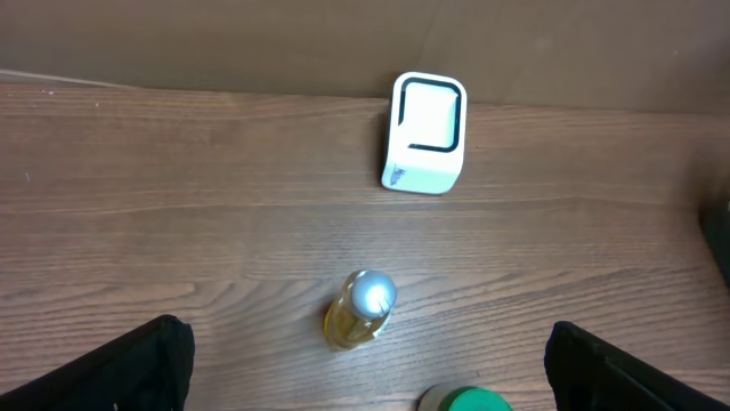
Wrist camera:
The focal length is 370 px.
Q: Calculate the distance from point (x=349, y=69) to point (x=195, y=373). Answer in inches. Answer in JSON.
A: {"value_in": 15}
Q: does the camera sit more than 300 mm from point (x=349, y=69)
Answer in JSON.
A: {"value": true}
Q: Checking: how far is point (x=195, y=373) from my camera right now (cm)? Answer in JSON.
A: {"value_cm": 36}
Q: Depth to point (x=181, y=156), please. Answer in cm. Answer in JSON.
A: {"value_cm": 45}
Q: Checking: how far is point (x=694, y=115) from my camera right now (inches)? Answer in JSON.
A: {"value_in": 24}
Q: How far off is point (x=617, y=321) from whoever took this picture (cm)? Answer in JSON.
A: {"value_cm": 45}
